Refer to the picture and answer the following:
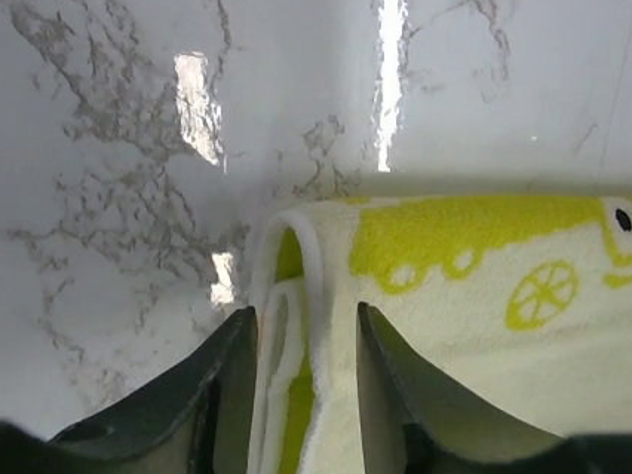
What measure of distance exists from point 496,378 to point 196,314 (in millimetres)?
118

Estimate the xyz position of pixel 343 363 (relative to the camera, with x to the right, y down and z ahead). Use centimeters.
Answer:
(0.7, 3.5, 15.9)

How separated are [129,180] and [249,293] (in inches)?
1.92

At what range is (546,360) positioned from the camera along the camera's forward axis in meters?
0.225

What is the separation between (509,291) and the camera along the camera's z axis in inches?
7.41

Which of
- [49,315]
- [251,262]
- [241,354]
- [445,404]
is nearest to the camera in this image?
[445,404]

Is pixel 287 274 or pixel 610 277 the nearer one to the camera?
pixel 287 274

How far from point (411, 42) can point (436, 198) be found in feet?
0.148

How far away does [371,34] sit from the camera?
15.1 centimetres

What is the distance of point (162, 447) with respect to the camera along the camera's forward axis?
0.062m

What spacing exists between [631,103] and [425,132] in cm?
9.5

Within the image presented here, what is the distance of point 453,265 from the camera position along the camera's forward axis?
170 mm

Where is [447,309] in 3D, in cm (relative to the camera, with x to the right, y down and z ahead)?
(4.0, 2.2, 17.7)

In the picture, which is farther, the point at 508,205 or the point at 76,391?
the point at 508,205

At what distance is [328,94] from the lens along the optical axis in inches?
6.00

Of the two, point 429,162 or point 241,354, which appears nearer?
point 241,354

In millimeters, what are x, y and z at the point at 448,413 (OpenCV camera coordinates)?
(19, 25, 82)

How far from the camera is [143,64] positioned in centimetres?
12.7

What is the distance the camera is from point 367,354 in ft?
0.404

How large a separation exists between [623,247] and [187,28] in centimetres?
16.9

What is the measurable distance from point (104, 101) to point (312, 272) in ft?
0.204

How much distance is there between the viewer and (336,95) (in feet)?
0.503

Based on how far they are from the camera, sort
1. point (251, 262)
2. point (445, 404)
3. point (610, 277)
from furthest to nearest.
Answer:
point (610, 277)
point (251, 262)
point (445, 404)
